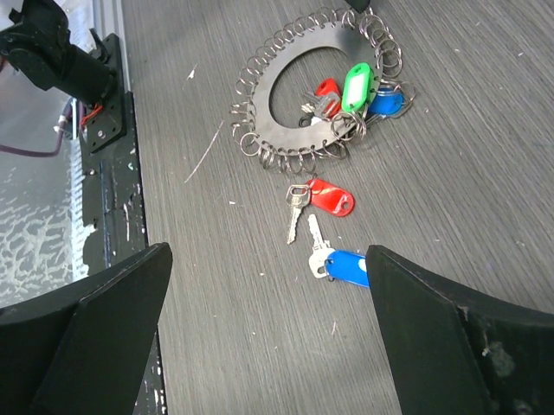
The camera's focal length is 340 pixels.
green-tagged key pixel: (357,86)
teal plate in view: No
red-tagged key (x, y): (331,199)
pixel of the blue-tagged key: (348,265)
